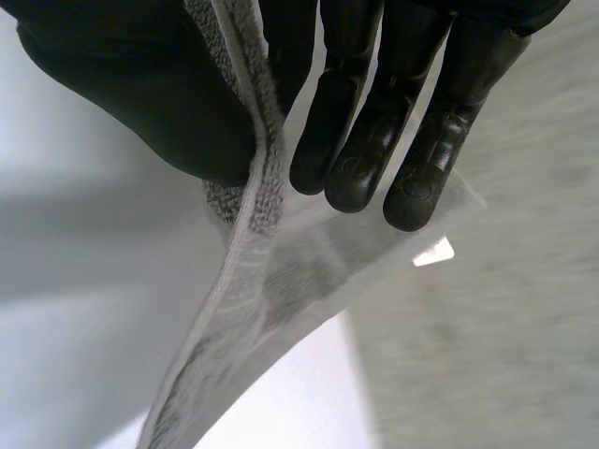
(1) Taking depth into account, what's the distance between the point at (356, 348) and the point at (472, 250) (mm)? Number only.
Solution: 260
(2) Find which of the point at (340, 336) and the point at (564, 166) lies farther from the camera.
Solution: point at (340, 336)
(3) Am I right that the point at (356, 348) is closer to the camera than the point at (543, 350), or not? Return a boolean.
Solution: False
